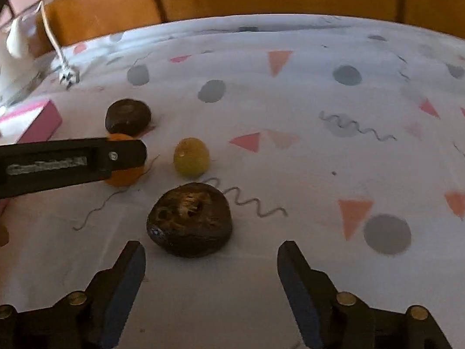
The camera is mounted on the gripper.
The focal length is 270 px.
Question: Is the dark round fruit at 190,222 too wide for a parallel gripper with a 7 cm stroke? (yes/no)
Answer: no

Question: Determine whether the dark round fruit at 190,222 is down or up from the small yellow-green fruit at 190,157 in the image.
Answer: down

